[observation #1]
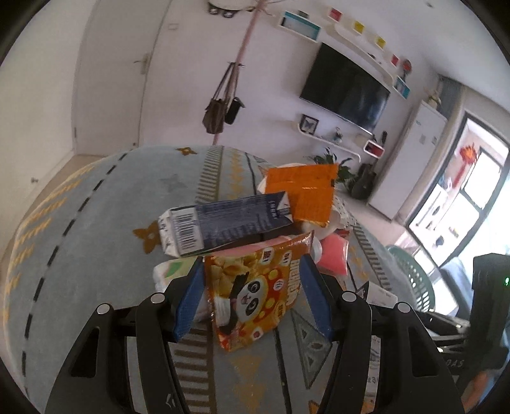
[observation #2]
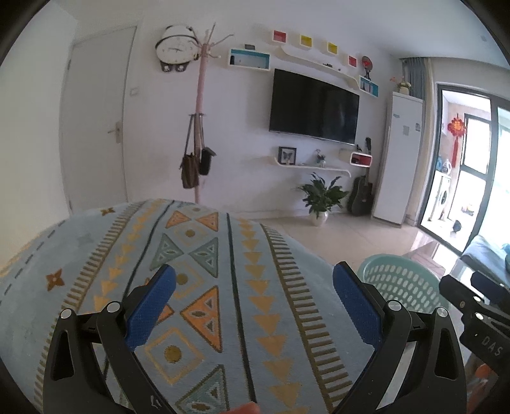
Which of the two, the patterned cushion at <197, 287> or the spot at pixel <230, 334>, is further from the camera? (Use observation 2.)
the patterned cushion at <197, 287>

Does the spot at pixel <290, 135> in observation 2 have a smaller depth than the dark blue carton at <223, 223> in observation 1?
no

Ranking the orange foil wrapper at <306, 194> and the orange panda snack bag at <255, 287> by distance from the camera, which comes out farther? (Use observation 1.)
the orange foil wrapper

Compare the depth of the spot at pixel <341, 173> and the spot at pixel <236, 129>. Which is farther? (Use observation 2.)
the spot at pixel <341, 173>

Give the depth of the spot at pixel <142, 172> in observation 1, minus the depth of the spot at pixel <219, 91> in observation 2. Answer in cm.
-119.6 centimeters

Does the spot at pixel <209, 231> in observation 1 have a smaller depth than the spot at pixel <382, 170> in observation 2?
yes

